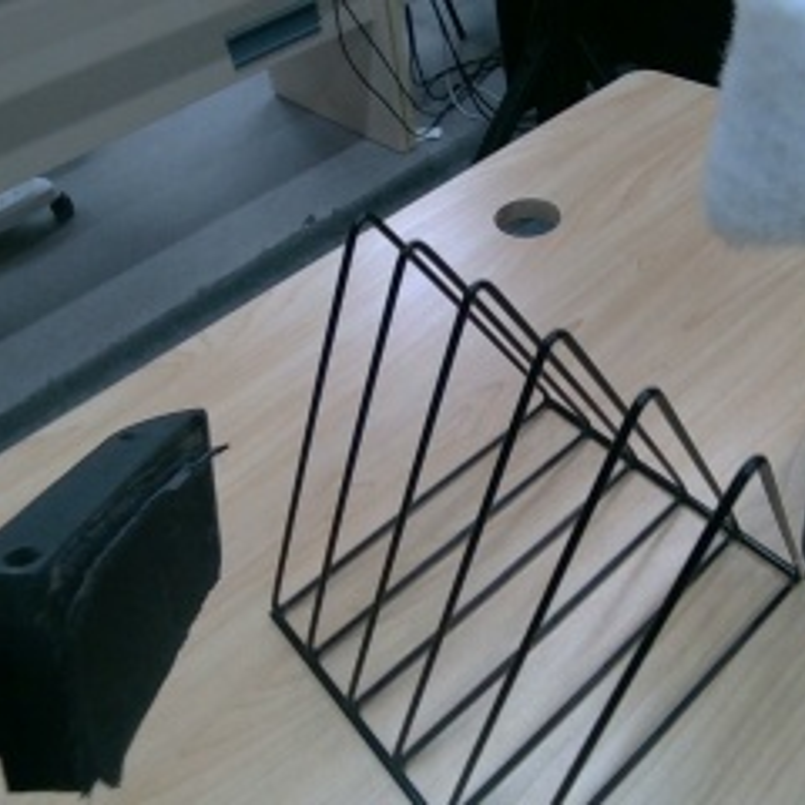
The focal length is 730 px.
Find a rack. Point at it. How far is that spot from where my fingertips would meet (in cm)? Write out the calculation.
Where the fingertips would meet: at (498, 451), depth: about 11.4 cm
Rack: at (518, 524), depth: about 36.9 cm
Forward = object depth - fingertip depth = 36.9 - 11.4 = 25.5 cm
Right of the fingertips: about 3.2 cm
Down from the fingertips: about 5.4 cm
Straight-line distance = sqrt(forward^2 + right^2 + down^2) = sqrt(25.5^2 + 3.2^2 + 5.4^2) = 26.3 cm
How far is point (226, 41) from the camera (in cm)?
136.0
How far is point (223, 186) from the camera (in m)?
1.76
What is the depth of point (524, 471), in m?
0.39
